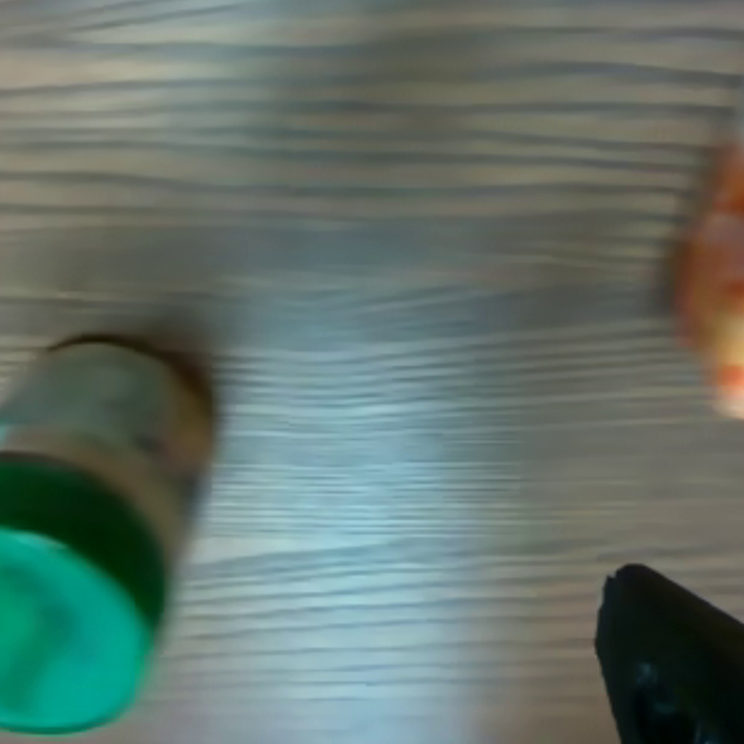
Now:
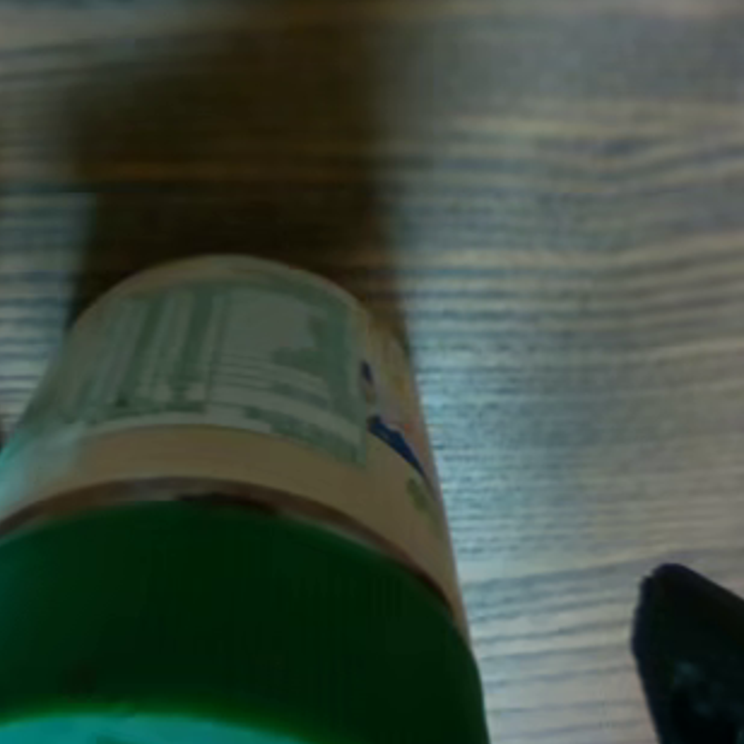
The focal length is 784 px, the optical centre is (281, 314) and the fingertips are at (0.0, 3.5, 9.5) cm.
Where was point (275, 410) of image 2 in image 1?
[87, 428]
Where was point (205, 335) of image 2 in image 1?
[73, 388]
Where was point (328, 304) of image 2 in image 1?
[145, 375]
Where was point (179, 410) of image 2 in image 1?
[48, 423]
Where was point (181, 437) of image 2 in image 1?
[45, 435]
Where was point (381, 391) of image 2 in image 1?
[164, 424]
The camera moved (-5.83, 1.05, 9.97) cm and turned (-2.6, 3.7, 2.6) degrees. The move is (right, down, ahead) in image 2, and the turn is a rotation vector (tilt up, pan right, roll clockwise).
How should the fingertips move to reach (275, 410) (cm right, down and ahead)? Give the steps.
Same point in image 1: (87, 428)
Lens distortion: small
Corrected for the turn = (87, 428) rotated by (2.6, -3.7, -2.6) degrees = (38, 404)
Parallax in x = 38 − 275 = -237 px
Pixels from centre = 38 − 281 = -243 px
Depth = (focal length × move right − pixels from centre × move ahead) ÷ parallax = (784 × (-5.83) − (-243) × 9.97) ÷ (-237) = (-4570.72 − (-2422.71)) ÷ (-237) = -2148.01 ÷ (-237) = 9.1 cm
Right of the camera = (x − centre x) × depth ÷ focal length = (275 − 281) × 9.1 ÷ 784 = -0.1 cm
Down from the camera = (y − centre y) × depth ÷ focal length = (410 − 314) × 9.1 ÷ 784 = 1.1 cm
From the fingertips = (right, down, depth) − fingertips = (-0.1, 1.1, 9.1) − (0.0, 3.5, 9.5) = (-0.1, -2.4, -0.4) cm
If I closed now, would that point be between the fingertips? no
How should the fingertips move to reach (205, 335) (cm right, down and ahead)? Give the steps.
Same point in image 1: (73, 388)
Lens distortion: small
Corrected for the turn = (73, 388) rotated by (2.6, -3.7, -2.6) degrees = (21, 364)
Parallax in x = 21 − 205 = -184 px
Pixels from centre = 21 − 281 = -260 px
Depth = (focal length × move right − pixels from centre × move ahead) ÷ parallax = (784 × (-5.83) − (-260) × 9.97) ÷ (-184) = (-4570.72 − (-2592.2)) ÷ (-184) = -1978.52 ÷ (-184) = 10.8 cm
Right of the camera = (x − centre x) × depth ÷ focal length = (205 − 281) × 10.8 ÷ 784 = -1.0 cm
Down from the camera = (y − centre y) × depth ÷ focal length = (335 − 314) × 10.8 ÷ 784 = 0.3 cm
From the fingertips = (right, down, depth) − fingertips = (-1.0, 0.3, 10.8) − (0.0, 3.5, 9.5) = (-1.0, -3.2, 1.3) cm
If I closed now, would that point be between the fingertips? no
